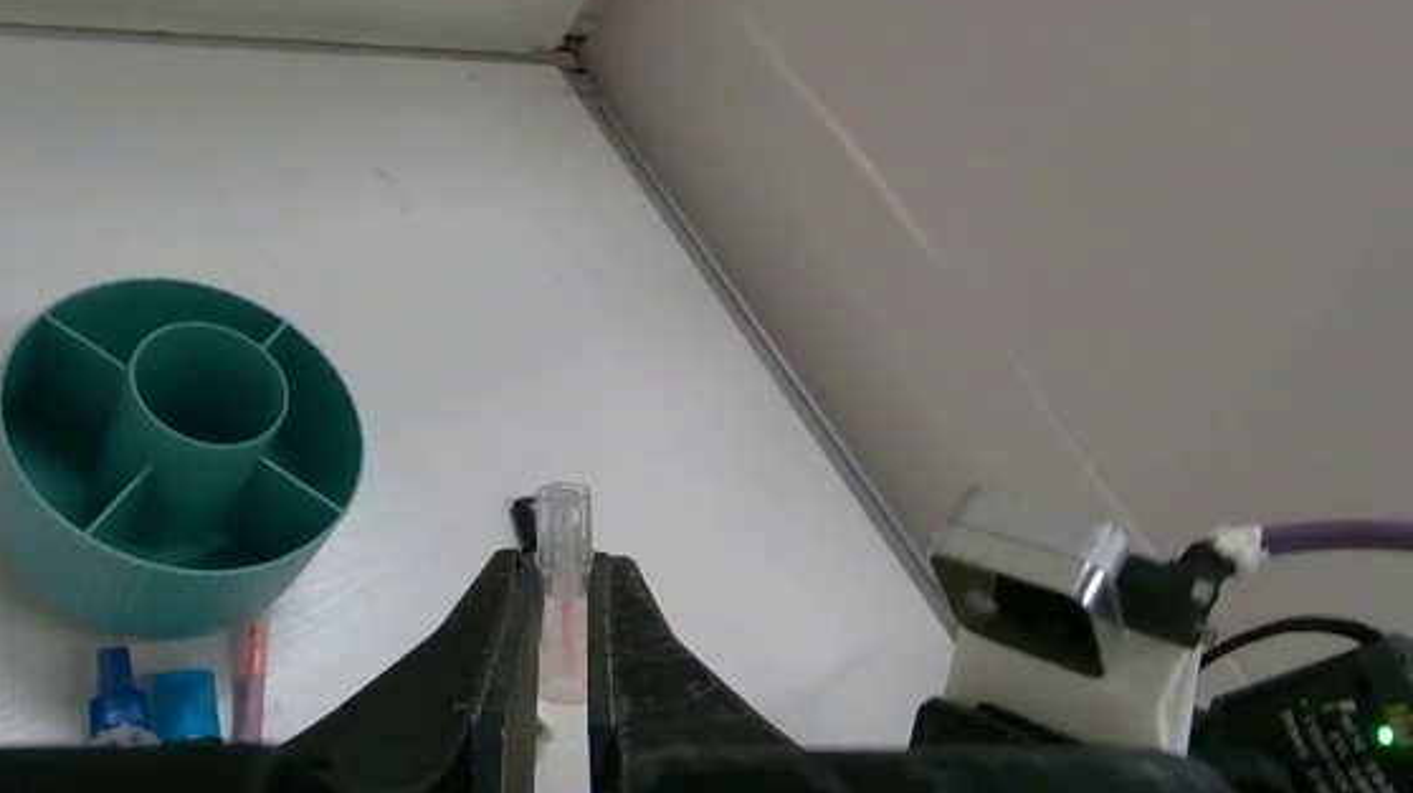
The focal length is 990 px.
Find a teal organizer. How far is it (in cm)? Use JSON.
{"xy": [173, 452], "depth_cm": 38.6}
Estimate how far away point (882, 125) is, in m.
0.786
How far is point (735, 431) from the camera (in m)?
0.771
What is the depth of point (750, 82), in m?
0.855
